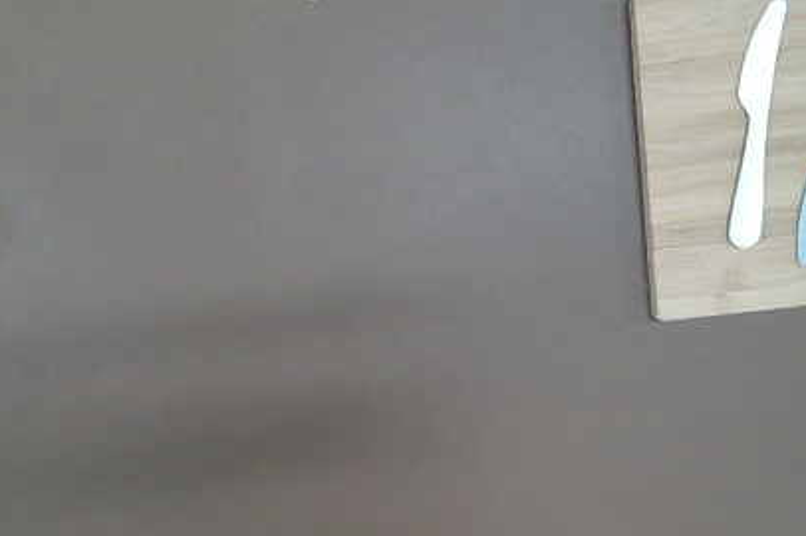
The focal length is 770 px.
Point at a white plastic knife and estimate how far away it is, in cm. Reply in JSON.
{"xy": [763, 48], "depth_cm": 54.0}
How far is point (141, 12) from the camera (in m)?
0.577
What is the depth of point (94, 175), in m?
0.598
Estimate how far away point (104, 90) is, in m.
0.587
